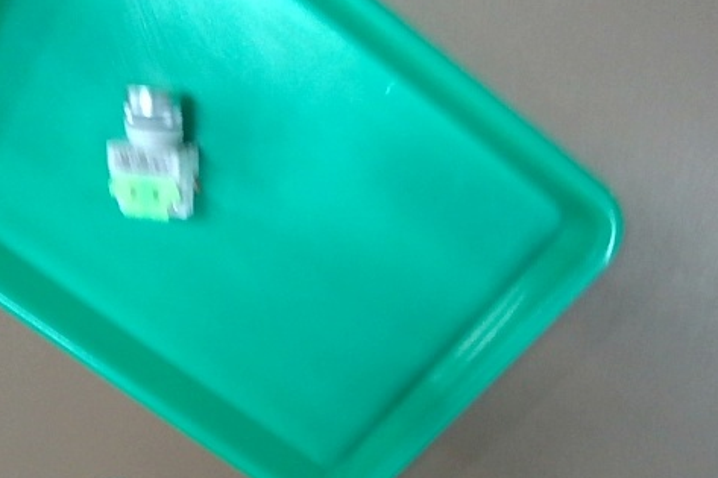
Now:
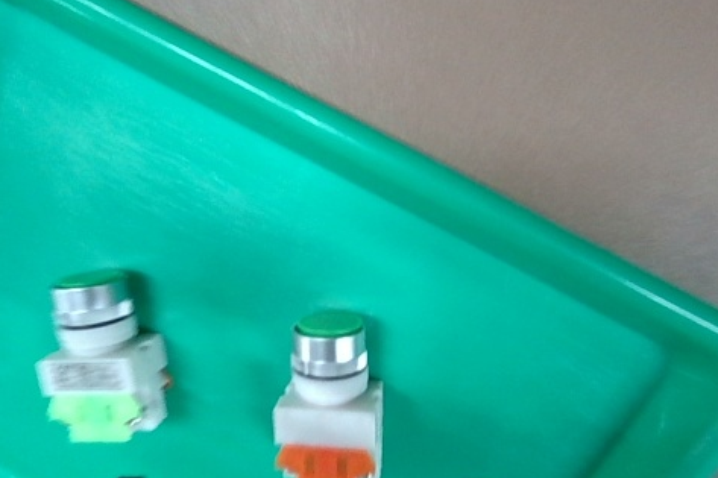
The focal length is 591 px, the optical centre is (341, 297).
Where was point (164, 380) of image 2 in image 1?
[195, 184]
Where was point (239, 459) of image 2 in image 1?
[240, 257]
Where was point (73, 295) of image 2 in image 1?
[144, 93]
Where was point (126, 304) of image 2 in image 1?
[179, 116]
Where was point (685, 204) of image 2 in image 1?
[593, 110]
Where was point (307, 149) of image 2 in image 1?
[338, 19]
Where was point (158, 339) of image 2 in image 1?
[196, 151]
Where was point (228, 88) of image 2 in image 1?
out of view
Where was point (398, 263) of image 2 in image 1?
[387, 120]
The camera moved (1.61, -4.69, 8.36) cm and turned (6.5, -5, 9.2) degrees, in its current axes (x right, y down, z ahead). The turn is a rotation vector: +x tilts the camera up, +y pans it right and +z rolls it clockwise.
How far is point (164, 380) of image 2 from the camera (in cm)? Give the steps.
Same point in image 1: (195, 184)
Lens distortion: small
Without the rotation = (195, 184) rotated by (-6.5, 5, -9.2) degrees = (240, 273)
Shift in y = 273 − 380 = -107 px
Pixels from centre = 273 − 297 = -24 px
Depth = (focal length × move down − pixels from centre × move ahead) ÷ shift = (591 × (-4.69) − (-24) × 8.36) ÷ (-107) = (-2771.79 − (-200.64)) ÷ (-107) = -2571.15 ÷ (-107) = 24.0 cm
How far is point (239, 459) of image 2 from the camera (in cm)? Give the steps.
Same point in image 1: (240, 257)
Lens distortion: small
Without the rotation = (240, 257) rotated by (-6.5, 5, -9.2) degrees = (293, 336)
Shift in y = 336 − 459 = -123 px
Pixels from centre = 336 − 297 = 39 px
Depth = (focal length × move down − pixels from centre × move ahead) ÷ shift = (591 × (-4.69) − 39 × 8.36) ÷ (-123) = (-2771.79 − 326.04) ÷ (-123) = -3097.83 ÷ (-123) = 25.2 cm
